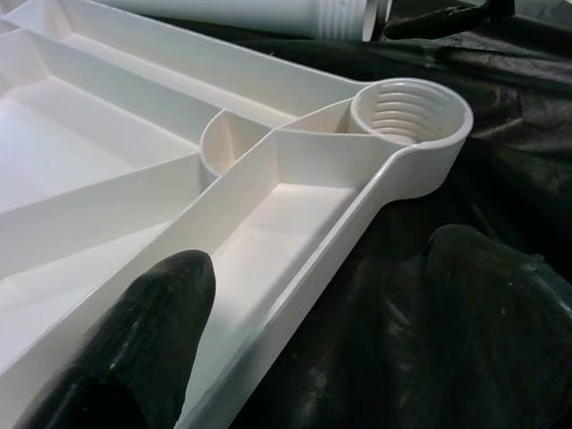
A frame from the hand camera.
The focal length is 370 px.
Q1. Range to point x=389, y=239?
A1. 17.1 centimetres

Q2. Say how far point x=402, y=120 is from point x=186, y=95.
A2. 12.1 centimetres

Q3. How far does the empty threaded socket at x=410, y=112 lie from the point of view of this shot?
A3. 19.9 centimetres

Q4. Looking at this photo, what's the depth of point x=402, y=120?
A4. 20.2 centimetres

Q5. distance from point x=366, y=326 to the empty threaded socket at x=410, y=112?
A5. 12.0 centimetres

